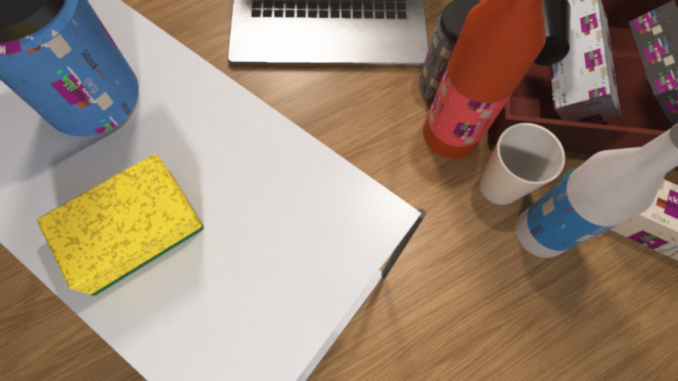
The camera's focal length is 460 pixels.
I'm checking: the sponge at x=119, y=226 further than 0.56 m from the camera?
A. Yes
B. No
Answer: B
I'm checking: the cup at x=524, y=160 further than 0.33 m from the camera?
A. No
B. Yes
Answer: B
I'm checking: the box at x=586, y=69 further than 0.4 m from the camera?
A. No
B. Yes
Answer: B
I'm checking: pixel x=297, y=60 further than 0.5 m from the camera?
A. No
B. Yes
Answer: B
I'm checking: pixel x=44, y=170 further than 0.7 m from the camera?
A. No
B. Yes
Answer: A
